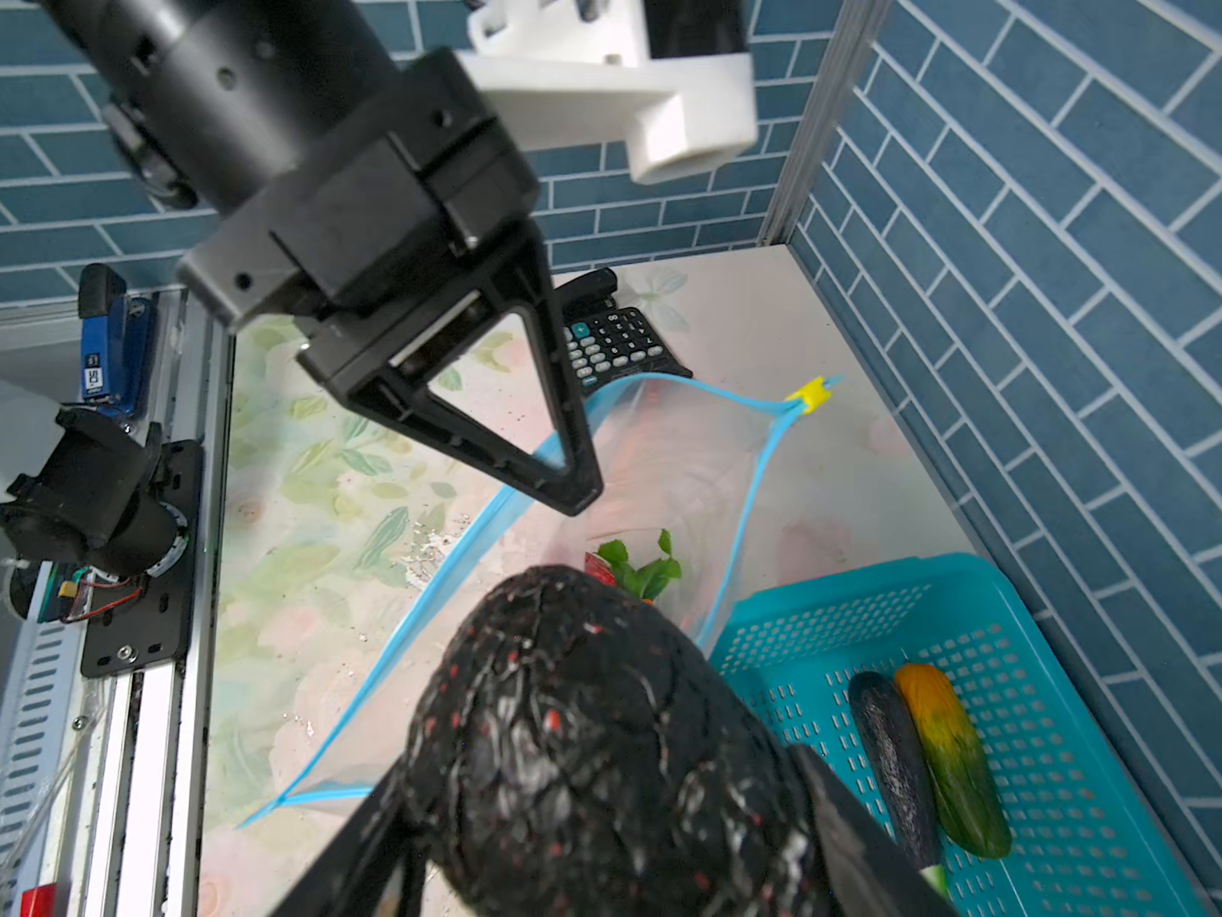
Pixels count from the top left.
Does a leftward nudge carry the orange-green cucumber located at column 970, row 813 toward the centre or away from the centre of the image?
toward the centre

If the robot kept only the right half of the image, would the orange-green cucumber still be visible?
yes

